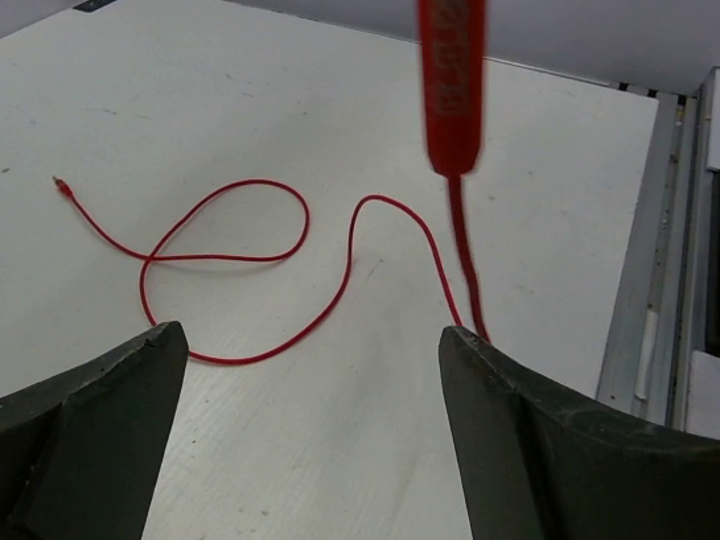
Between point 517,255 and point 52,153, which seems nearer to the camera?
point 517,255

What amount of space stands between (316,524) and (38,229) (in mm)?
300

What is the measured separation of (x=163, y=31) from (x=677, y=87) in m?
0.591

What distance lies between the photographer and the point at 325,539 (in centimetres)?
24.7

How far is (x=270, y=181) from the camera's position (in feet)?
1.395

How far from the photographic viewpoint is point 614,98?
53.8cm

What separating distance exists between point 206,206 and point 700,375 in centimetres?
35.3

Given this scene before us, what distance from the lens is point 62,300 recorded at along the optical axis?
334 mm

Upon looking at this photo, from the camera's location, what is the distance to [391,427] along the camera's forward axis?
0.288 m

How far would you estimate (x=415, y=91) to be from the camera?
53.1 cm

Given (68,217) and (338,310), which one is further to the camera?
(68,217)

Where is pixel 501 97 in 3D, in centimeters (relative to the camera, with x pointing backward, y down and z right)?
(-53.1, -17.3, 14.1)

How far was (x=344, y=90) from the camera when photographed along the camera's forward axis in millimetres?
529

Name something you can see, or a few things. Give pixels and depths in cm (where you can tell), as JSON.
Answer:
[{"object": "headphones", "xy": [451, 62]}, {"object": "metal rail", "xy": [655, 313], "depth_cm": 36.6}, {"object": "table", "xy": [262, 207], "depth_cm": 40.4}]

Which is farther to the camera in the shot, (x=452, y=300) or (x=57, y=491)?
(x=452, y=300)

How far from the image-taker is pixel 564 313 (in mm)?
348

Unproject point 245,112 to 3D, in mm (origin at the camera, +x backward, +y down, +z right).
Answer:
(-496, -151, -111)

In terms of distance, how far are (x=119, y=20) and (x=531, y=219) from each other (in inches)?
21.74
